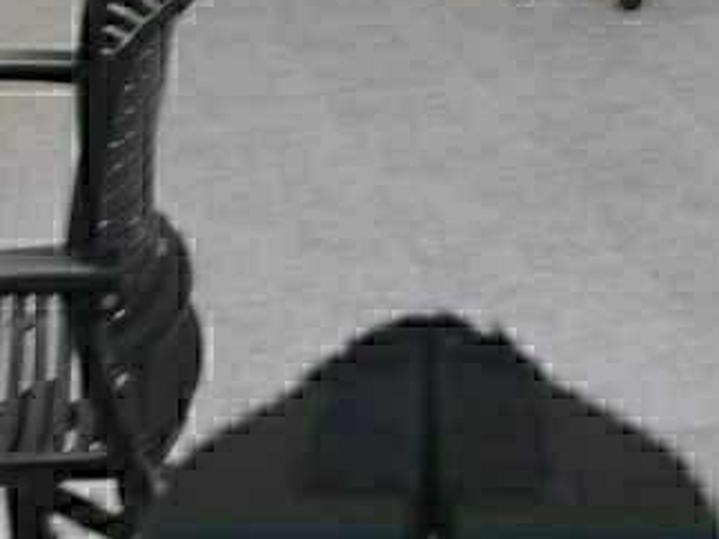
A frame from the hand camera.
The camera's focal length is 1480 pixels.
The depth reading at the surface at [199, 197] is 3.06 m.
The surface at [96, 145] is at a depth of 1.19 m.
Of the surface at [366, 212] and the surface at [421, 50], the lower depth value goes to the surface at [366, 212].
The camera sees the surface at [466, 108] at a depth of 3.45 m.
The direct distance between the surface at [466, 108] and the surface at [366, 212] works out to 0.60 m.
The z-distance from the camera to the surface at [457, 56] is 3.77 m.
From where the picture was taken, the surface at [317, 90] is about 3.59 m away.
